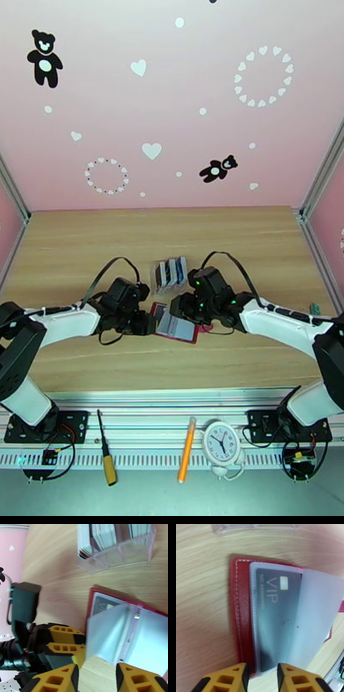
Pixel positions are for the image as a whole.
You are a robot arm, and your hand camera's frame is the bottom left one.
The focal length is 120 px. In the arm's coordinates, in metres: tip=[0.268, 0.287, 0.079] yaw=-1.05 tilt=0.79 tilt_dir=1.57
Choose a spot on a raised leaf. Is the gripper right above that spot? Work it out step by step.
Raised leaf: pixel (106, 634)
Going straight down, the gripper lands at: (131, 644)
Error right in the image ≈ -0.035 m
Error up in the image ≈ 0.010 m
Image right, in the arm's axes = (cos(yaw), sin(yaw)) = (cos(-1.05), sin(-1.05)) = (0.498, -0.867)
Image up, in the arm's axes = (-sin(yaw), cos(yaw)) = (0.867, 0.498)
Move = error right · image right + error up · image up = -0.035 · (0.498, -0.867) + 0.010 · (0.867, 0.498) = (-0.009, 0.035) m
Target = tip + move = (0.268, 0.287) + (-0.009, 0.035) = (0.259, 0.322) m
Distance to move = √((-0.009)² + 0.035²) = 0.036 m
Lined up (within 0.02 m)? 0.036 ≥ 0.02, so no
